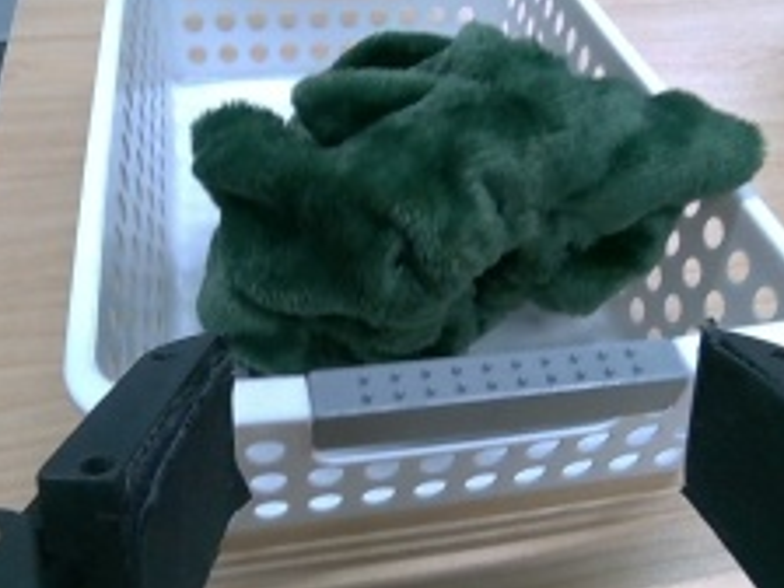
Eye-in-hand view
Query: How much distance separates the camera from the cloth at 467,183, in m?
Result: 0.175 m
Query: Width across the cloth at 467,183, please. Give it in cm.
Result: 8.2 cm
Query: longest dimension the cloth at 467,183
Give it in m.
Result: 0.150 m
